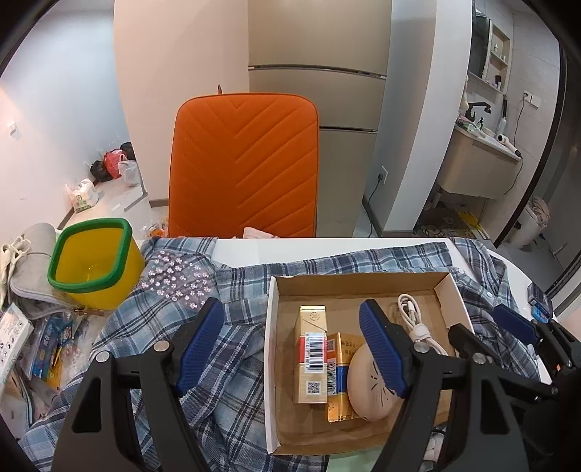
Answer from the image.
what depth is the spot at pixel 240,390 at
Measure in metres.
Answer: 0.188 m.
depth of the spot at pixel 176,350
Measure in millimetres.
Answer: 71 mm.
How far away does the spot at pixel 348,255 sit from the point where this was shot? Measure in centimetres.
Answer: 31.7 cm.
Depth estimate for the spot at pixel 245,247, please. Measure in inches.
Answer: 12.9 in.
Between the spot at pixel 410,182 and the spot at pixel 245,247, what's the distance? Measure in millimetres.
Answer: 1085 mm.
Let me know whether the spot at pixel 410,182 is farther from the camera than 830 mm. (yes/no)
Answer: Yes.
